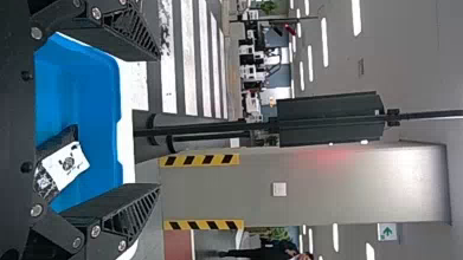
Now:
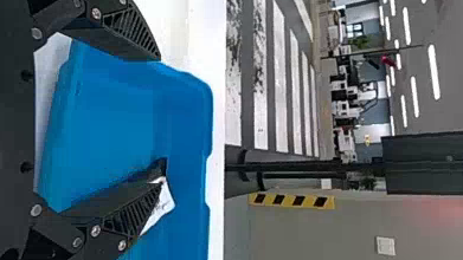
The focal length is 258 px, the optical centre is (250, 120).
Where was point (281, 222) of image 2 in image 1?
[192, 180]
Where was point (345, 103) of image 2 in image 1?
[252, 67]
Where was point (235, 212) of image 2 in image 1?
[146, 176]
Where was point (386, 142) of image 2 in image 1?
[280, 104]
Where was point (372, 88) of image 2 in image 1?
[276, 53]
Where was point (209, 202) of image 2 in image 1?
[121, 161]
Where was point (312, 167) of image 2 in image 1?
[219, 128]
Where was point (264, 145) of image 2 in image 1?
[173, 109]
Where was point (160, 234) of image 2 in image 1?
[77, 190]
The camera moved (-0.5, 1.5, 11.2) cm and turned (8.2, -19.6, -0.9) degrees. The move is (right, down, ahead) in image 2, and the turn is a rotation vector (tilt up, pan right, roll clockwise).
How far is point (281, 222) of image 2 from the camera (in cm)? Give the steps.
Same point in image 1: (192, 180)
Lens distortion: small
With the camera's turn undone = (192, 180) rotated by (-8.2, 19.6, 0.9) degrees = (280, 219)
Shift in y = 219 - 222 = -3 px, too small to triangulate
Depth by eye ≈ 231.6 cm
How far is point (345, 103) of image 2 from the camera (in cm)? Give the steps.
Same point in image 1: (252, 67)
Lens distortion: small
With the camera's turn undone = (252, 67) rotated by (-8.2, 19.6, 0.9) degrees = (344, 104)
Shift in x = 344 - 345 = -1 px, too small to triangulate
Depth by eye ≈ 892.5 cm
